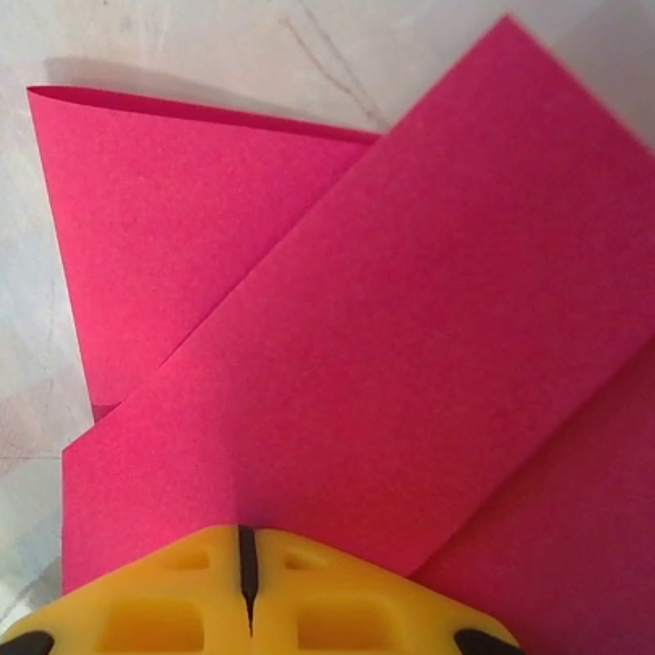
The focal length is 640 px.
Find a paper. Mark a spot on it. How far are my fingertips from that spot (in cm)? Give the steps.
Where the fingertips would meet: at (252, 561), depth ≈ 9.3 cm
Paper: at (503, 250), depth ≈ 5.2 cm
Ahead = object depth - fingertip depth = 5.2 - 9.3 = -4.1 cm
Right of the fingertips ≈ 2.0 cm
Down from the fingertips ≈ -4.1 cm
Straight-line distance = √(ahead² + right² + down²) = √((-4.1)² + 2.0² + (-4.1)²) = 6.1 cm
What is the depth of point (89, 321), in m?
0.097
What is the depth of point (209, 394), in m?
0.085
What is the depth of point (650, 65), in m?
0.040
